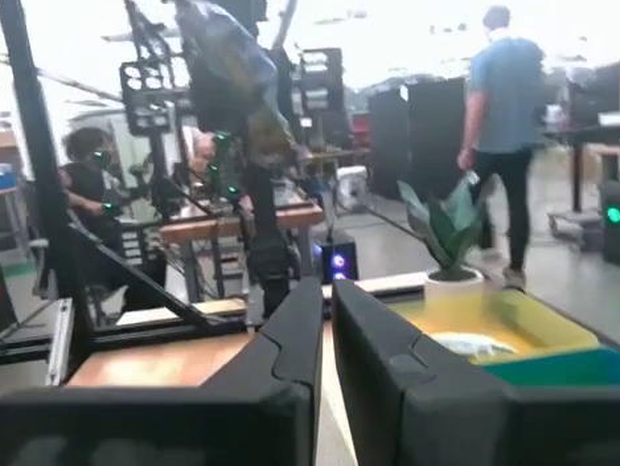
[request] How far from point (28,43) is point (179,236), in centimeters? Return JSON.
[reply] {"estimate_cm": 138.4}
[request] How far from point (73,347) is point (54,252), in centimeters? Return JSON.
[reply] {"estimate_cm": 17.2}
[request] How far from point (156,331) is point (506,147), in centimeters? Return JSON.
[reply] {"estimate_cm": 284.0}
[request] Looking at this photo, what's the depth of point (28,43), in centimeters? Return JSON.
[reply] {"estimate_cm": 66.0}
